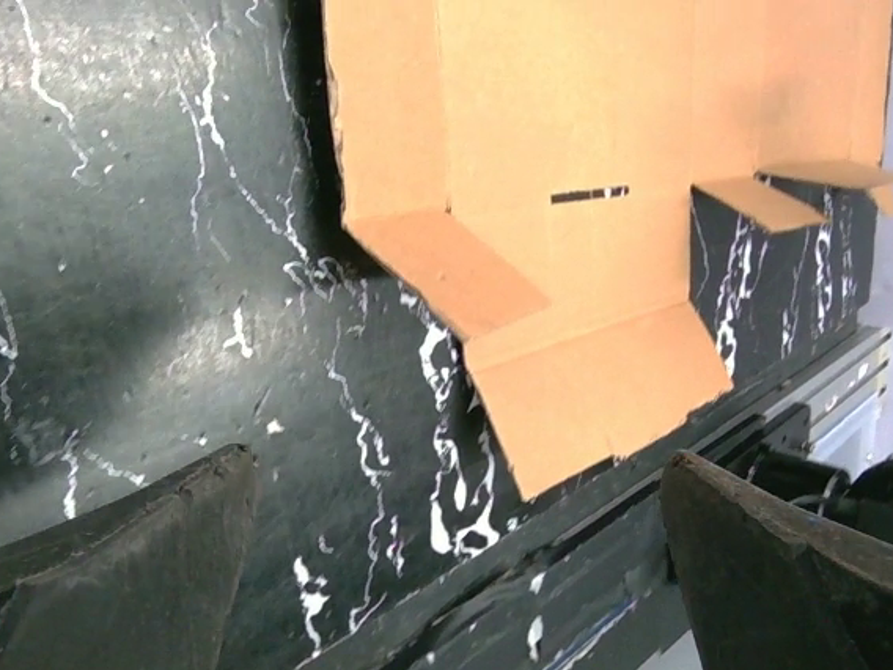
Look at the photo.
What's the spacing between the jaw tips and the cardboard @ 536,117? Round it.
19 cm

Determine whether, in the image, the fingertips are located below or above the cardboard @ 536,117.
below

